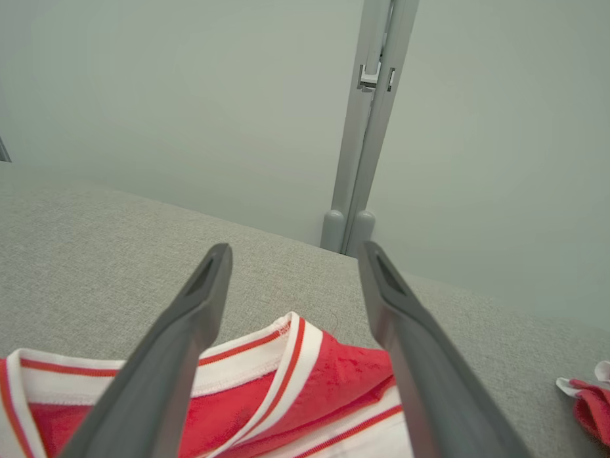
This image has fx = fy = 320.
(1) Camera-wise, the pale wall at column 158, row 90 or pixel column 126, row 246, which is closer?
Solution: pixel column 126, row 246
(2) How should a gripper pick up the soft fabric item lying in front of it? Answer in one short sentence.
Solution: Pinch a raised fold of the fabric and lift it gently.
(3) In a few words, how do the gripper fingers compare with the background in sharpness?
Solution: Fingers blurry, background sharper
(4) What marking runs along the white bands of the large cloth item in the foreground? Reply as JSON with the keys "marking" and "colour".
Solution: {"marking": "stripe", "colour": "red"}
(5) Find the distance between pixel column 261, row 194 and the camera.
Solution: 65.3 centimeters
